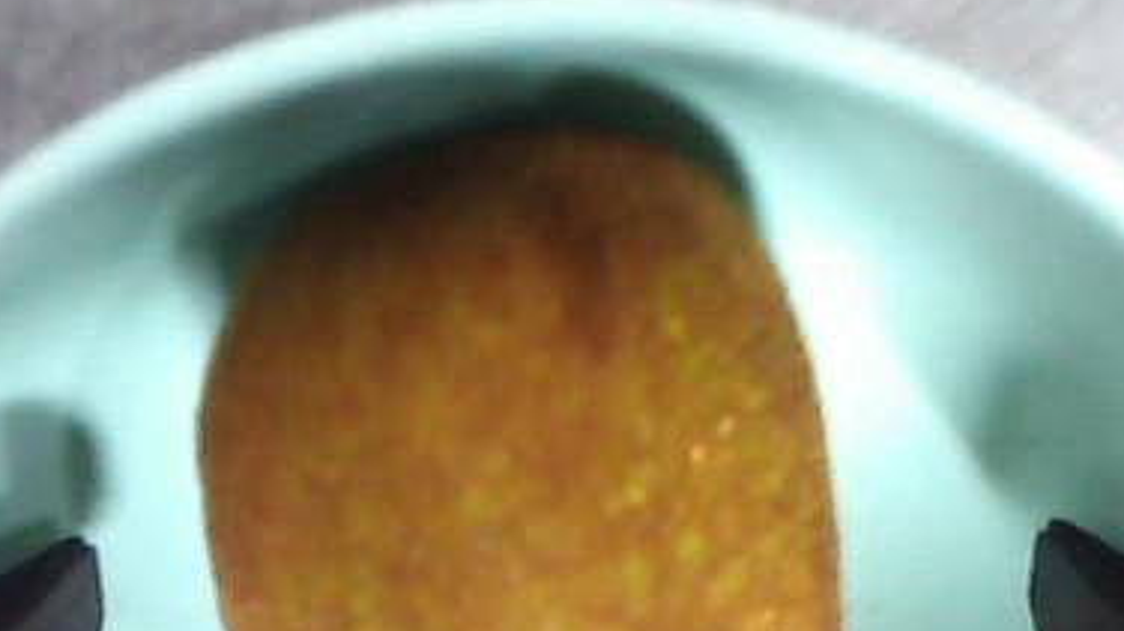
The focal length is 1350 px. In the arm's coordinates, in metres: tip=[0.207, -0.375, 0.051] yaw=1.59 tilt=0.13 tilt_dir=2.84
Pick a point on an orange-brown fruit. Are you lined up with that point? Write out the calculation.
Orange-brown fruit: pixel (518, 509)
Going straight down, the gripper lands at: (583, 567)
Gap right in the picture ≈ -0.006 m
Gap up in the picture ≈ 0.013 m
Picture right, in the arm's axes = (cos(yaw), sin(yaw)) = (cos(1.59), sin(1.59)) = (-0.019, 1.000)
Picture up, in the arm's axes = (-sin(yaw), cos(yaw)) = (-1.000, -0.019)
Move = gap right · picture right + gap up · picture up = -0.006 · (-0.019, 1.000) + 0.013 · (-1.000, -0.019) = (-0.013, -0.006) m
Target = tip + move = (0.207, -0.375) + (-0.013, -0.006) = (0.194, -0.381) m
Distance to move = √((-0.013)² + (-0.006)²) = 0.014 m
Lined up (within 0.02 m)? 0.014 < 0.02, so yes
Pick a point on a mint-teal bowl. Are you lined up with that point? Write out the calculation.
Mint-teal bowl: pixel (1089, 207)
Going straight down, the gripper lands at: (583, 567)
Gap right in the picture ≈ 0.046 m
Gap up in the picture ≈ 0.032 m
Picture right, in the arm's axes = (cos(yaw), sin(yaw)) = (cos(1.59), sin(1.59)) = (-0.019, 1.000)
Picture up, in the arm's axes = (-sin(yaw), cos(yaw)) = (-1.000, -0.019)
Move = gap right · picture right + gap up · picture up = 0.046 · (-0.019, 1.000) + 0.032 · (-1.000, -0.019) = (-0.033, 0.045) m
Target = tip + move = (0.207, -0.375) + (-0.033, 0.045) = (0.174, -0.330) m
Distance to move = √((-0.033)² + 0.045²) = 0.056 m
Lined up (within 0.02 m)? 0.056 ≥ 0.02, so no
